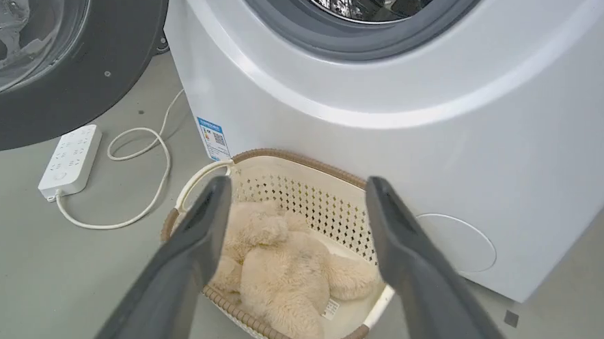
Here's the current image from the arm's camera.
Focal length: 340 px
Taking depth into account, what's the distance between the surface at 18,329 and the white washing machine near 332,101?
approximately 59.8 centimeters
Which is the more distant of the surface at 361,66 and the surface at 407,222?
the surface at 361,66
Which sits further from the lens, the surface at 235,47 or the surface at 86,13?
the surface at 235,47
